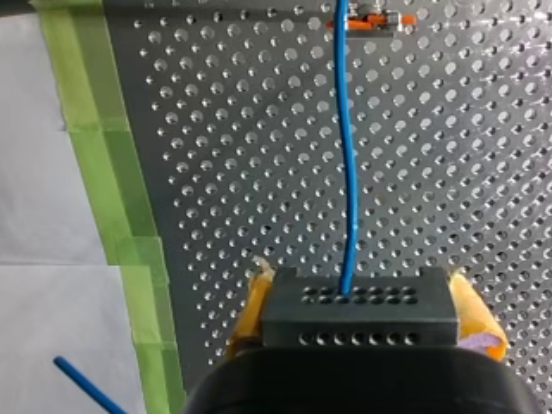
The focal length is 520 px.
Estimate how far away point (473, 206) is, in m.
0.434
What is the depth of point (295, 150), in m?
0.419
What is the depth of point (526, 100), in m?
0.402
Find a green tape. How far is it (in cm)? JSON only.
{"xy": [73, 23], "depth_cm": 38.7}
